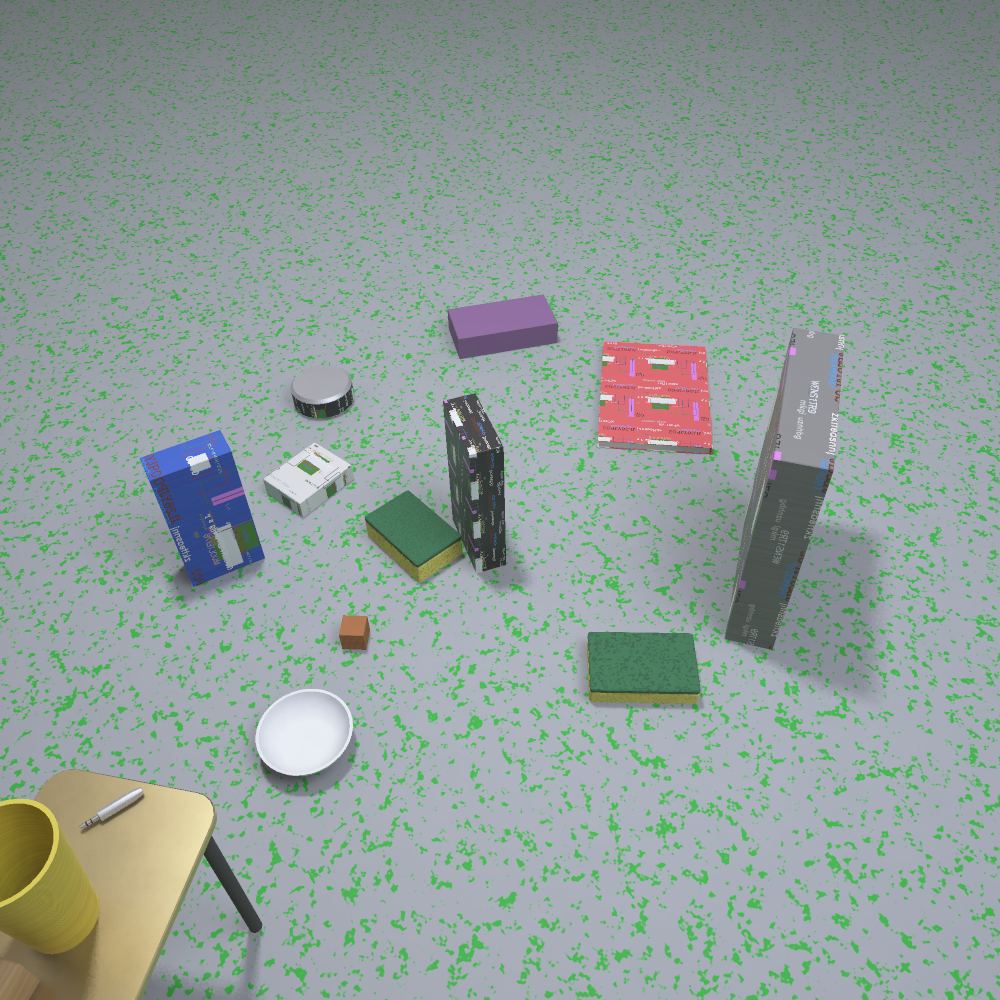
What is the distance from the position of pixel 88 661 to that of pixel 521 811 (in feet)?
1.65

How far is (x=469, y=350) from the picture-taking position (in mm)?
1355

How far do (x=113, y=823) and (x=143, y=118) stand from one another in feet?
5.72

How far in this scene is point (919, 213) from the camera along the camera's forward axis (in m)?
1.63

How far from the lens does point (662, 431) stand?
1.23m

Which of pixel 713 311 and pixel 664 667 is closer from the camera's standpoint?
pixel 664 667

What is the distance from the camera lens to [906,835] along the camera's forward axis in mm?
853

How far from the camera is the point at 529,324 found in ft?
4.45

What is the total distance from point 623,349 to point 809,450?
1.873ft

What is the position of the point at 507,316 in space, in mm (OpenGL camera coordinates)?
(11, 274, -1371)

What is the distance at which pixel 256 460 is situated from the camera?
122.0cm

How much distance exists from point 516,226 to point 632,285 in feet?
0.88

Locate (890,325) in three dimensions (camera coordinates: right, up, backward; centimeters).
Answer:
(59.7, 26.7, -140.1)

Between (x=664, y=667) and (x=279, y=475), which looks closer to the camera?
(x=664, y=667)

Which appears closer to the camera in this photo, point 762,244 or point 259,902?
point 259,902

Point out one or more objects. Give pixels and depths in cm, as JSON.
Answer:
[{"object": "cube", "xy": [354, 632], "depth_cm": 99.1}, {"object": "box", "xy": [476, 481], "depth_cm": 97.0}]

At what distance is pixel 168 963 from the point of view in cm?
78.8

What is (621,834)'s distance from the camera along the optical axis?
859 mm
